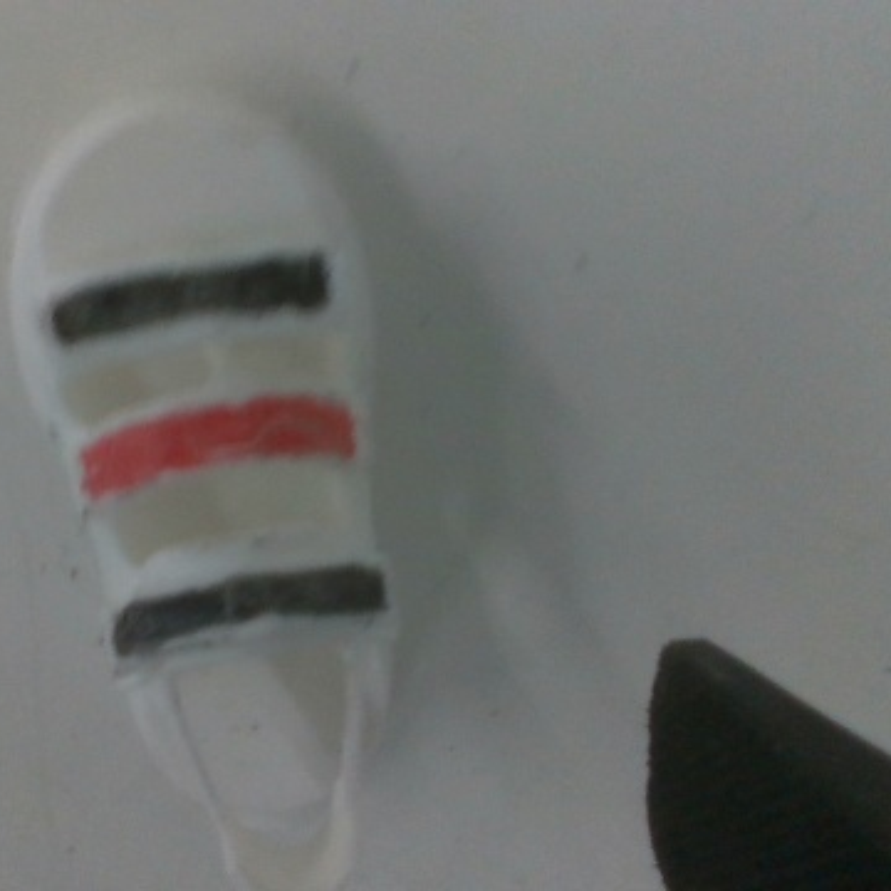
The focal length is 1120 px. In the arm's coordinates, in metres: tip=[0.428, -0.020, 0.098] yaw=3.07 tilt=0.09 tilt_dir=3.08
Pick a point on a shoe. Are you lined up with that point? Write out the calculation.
Shoe: pixel (216, 535)
Where the gripper would land: (280, 520)
Offset right in the image ≈ -0.009 m
Offset up in the image ≈ -0.002 m
Image right, in the arm's axes = (cos(yaw), sin(yaw)) = (cos(3.07), sin(3.07)) = (-0.997, 0.072)
Image up, in the arm's axes = (-sin(yaw), cos(yaw)) = (-0.072, -0.997)
Move = offset right × image right + offset up × image up = -0.009 × (-0.997, 0.072) + (-0.002) × (-0.072, -0.997) = (0.009, 0.001) m
New position = tip + move = (0.428, -0.020) + (0.009, 0.001) = (0.437, -0.019) m
Distance to move = √(0.009² + 0.001²) = 0.009 m
Lined up (within 0.02 m)? 0.009 < 0.02, so yes
